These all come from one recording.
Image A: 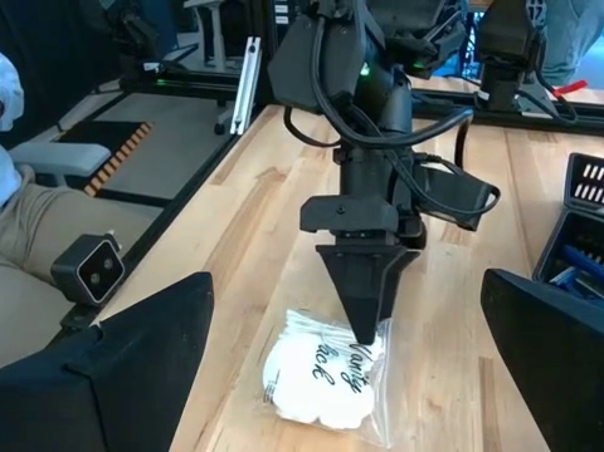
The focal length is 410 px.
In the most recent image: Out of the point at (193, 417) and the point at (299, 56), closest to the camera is the point at (299, 56).
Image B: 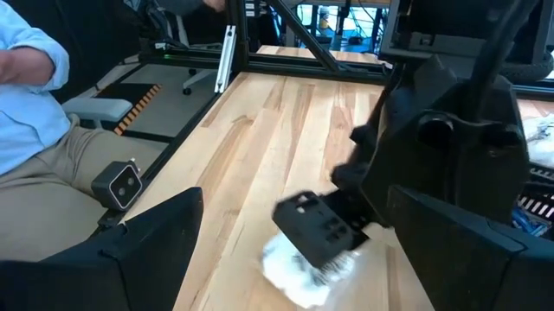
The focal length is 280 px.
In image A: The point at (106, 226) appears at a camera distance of 758 mm.
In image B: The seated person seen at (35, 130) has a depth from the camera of 660 mm.
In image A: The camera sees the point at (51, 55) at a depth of 2607 mm.
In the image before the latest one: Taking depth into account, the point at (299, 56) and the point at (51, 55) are 2984 mm apart.
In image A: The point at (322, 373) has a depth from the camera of 287 mm.
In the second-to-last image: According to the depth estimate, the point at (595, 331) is 69 mm from the camera.
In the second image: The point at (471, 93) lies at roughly 105 mm from the camera.
